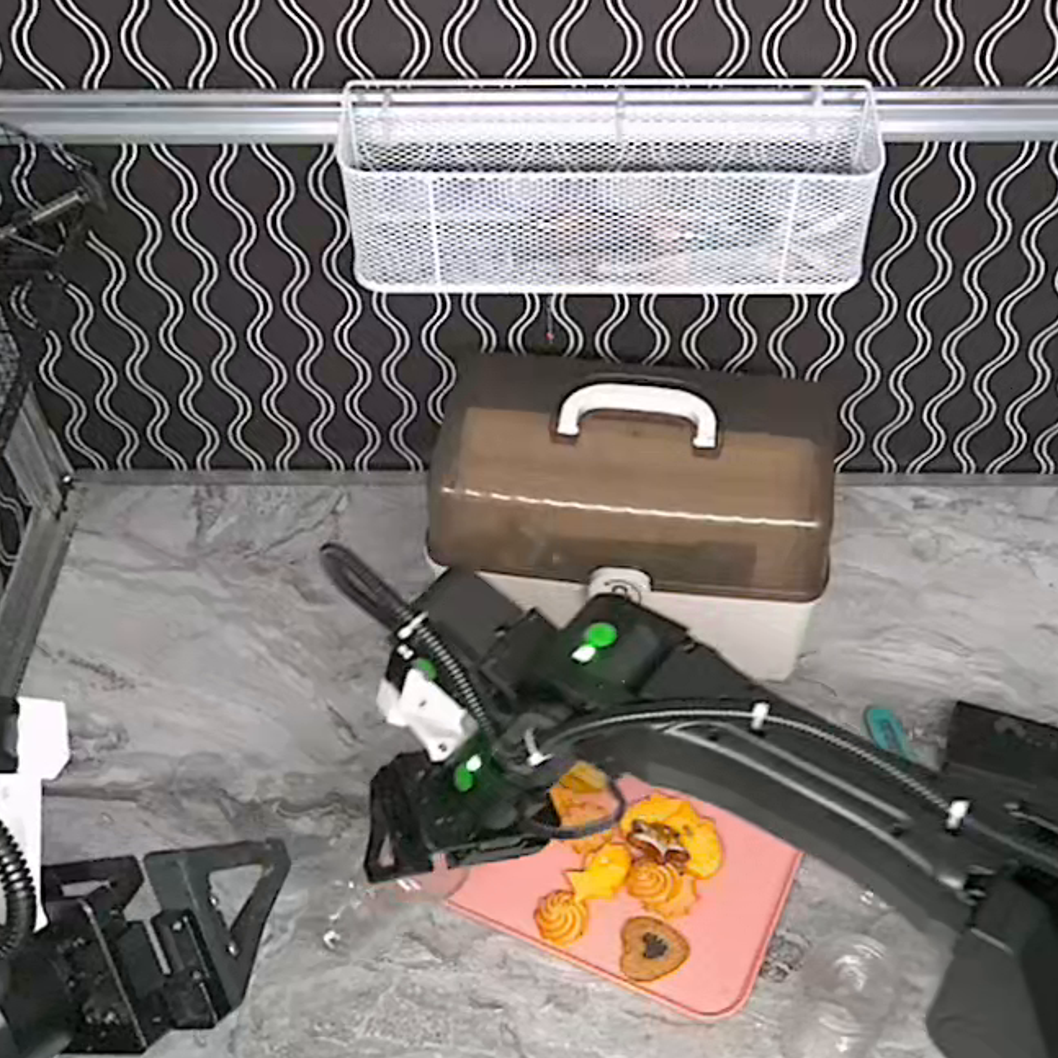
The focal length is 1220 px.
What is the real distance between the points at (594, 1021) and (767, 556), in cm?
39.9
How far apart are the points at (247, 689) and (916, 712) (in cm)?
58.5
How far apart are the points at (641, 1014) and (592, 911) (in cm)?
8.5
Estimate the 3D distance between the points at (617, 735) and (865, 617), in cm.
58.5
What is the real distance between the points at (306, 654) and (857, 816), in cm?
66.5
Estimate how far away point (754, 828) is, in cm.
57.3
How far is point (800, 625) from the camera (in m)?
1.00
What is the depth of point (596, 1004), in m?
0.89
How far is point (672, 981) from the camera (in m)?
0.90
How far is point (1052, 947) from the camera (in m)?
0.50
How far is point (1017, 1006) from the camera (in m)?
0.50
